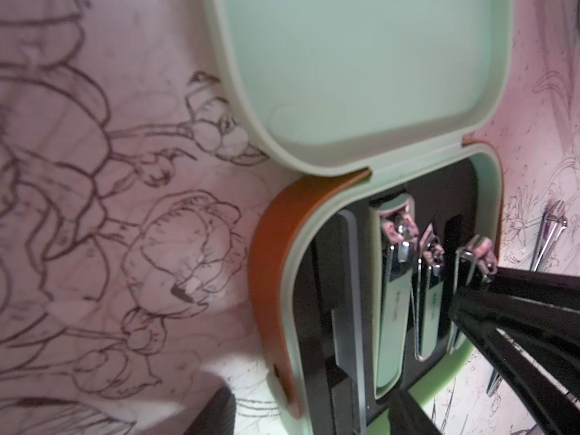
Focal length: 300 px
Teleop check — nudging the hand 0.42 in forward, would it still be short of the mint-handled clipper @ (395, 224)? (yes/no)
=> yes
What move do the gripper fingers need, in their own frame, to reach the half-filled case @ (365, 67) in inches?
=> 0.5 in to the right, 3.5 in up, 1.0 in forward
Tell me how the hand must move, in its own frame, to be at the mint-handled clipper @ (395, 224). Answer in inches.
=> 1.0 in to the right, 2.0 in up, 0.8 in forward
